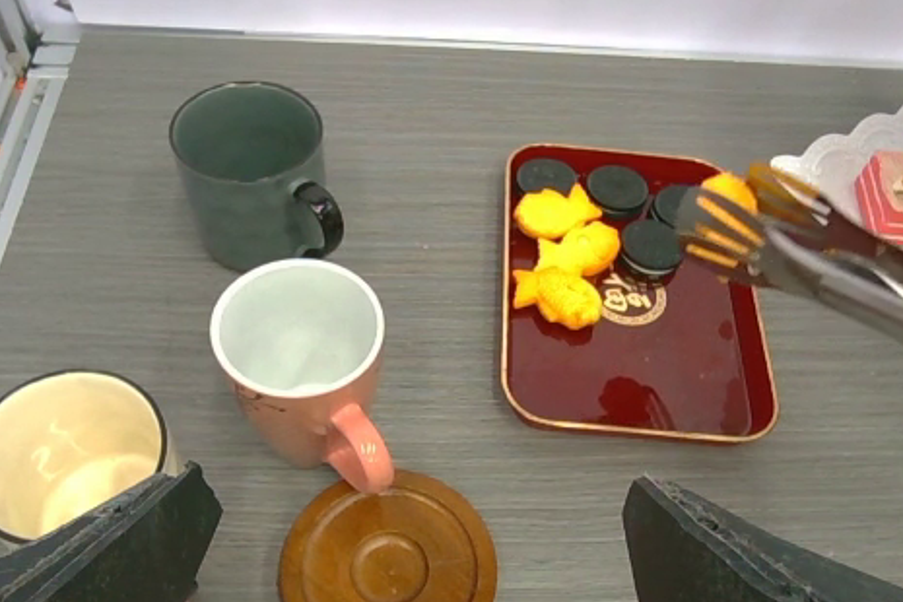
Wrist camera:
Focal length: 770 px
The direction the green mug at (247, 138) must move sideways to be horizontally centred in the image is right.
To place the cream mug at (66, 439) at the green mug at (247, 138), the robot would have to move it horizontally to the right in the image.
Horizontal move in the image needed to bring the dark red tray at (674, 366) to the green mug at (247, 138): left.
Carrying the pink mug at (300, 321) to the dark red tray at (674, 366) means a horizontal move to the right in the frame.
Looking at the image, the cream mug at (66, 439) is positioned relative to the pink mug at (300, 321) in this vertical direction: down.
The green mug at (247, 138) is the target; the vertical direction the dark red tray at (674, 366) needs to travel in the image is up.
